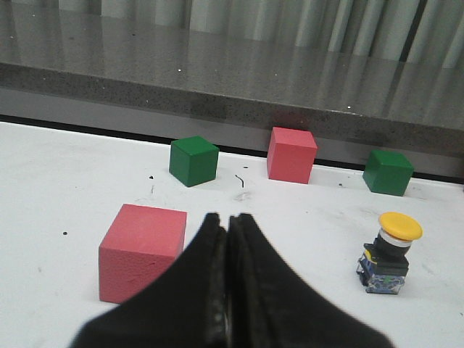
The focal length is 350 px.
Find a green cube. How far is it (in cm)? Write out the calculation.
Pixel: (193, 162)
Edges: (192, 186), (195, 136)
Size in the image = sqrt((195 - 192)^2 + (186 - 136)^2) = 50 px
Physical size: about 7.1 cm
Depth = focal length * physical size / size in the image = 350 * 7.1 / 50 = 49.7 cm
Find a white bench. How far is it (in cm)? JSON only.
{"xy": [59, 175], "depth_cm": 46.0}
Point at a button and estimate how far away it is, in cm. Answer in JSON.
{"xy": [391, 251], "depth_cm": 33.7}
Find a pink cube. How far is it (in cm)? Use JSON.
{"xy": [141, 250], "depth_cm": 27.2}
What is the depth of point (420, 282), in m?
0.37
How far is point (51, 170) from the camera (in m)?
0.47
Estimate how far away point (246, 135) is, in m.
0.58
